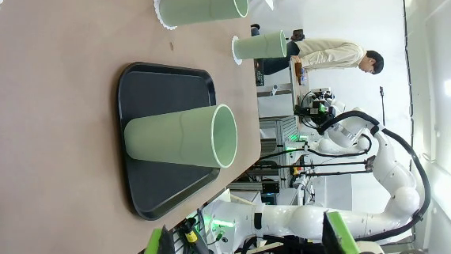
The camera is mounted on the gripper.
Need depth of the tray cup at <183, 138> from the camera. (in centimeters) 36.3
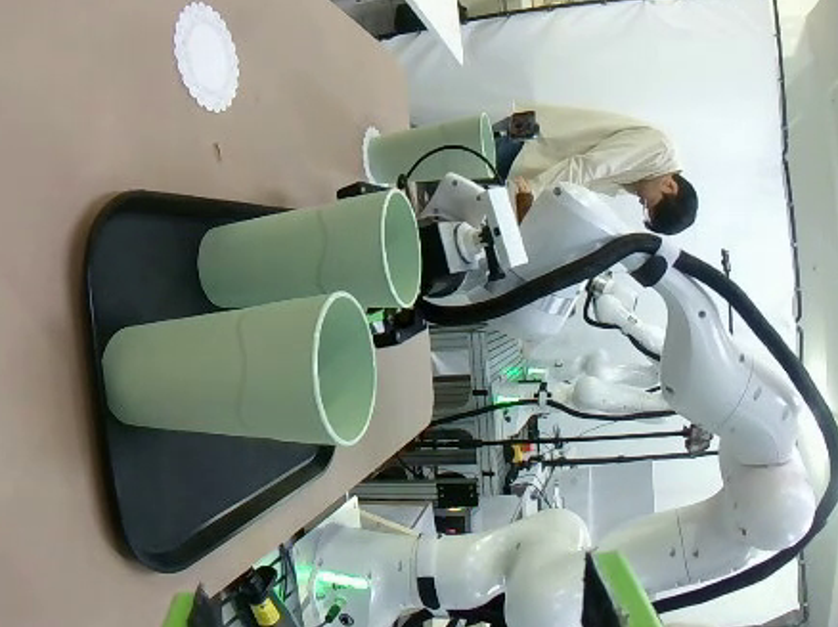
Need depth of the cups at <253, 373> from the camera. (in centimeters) 36.1
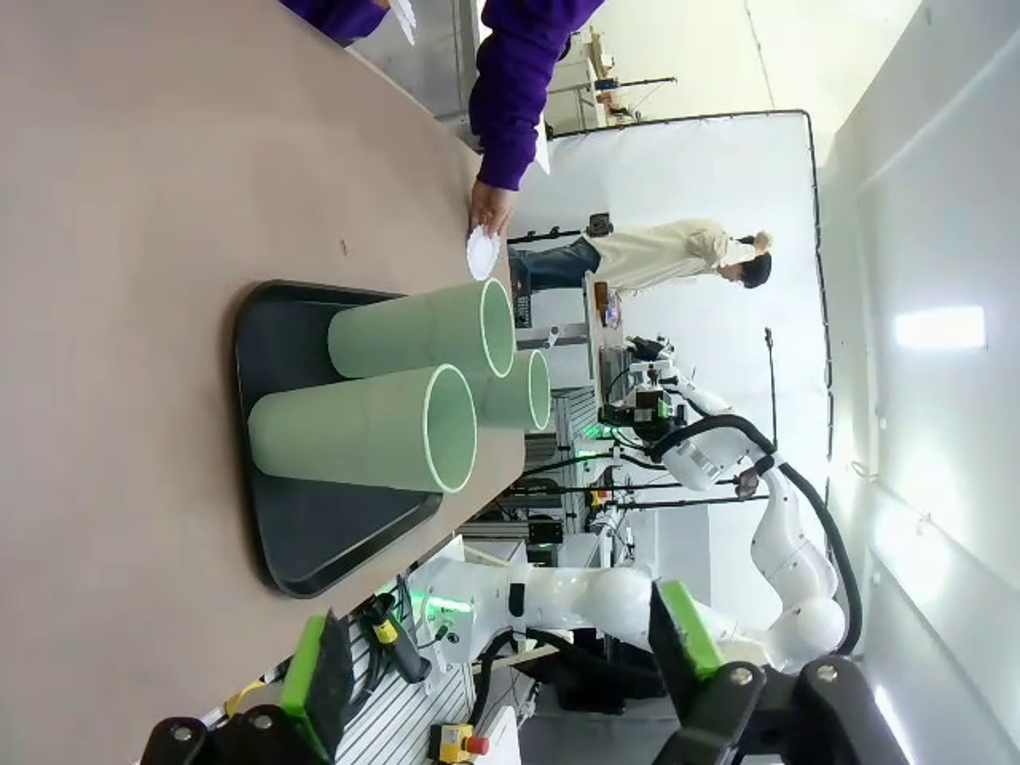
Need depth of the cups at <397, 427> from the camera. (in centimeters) 35.3
